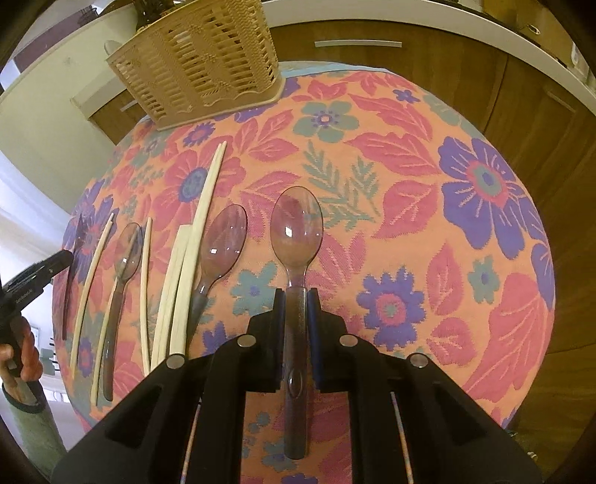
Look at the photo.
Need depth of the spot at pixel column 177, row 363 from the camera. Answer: 6.2 centimeters
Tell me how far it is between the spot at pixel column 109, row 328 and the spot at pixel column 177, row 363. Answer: 15.9 centimeters
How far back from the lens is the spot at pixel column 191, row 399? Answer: 5.9 centimeters
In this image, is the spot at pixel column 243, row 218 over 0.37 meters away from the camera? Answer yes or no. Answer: no
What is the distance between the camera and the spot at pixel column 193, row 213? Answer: 17.3 centimeters
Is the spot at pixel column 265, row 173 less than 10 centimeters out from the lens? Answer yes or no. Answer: no
